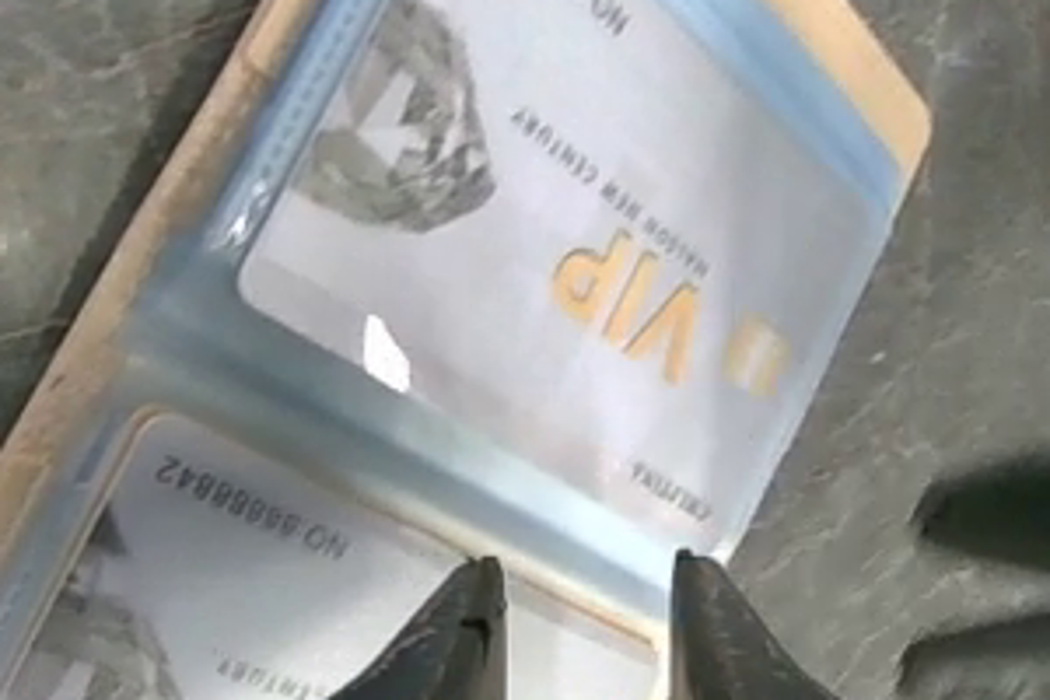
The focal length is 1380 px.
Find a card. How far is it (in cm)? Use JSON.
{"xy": [547, 222], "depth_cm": 15.9}
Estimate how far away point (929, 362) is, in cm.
23.2
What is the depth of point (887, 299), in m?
0.22
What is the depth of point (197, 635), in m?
0.15
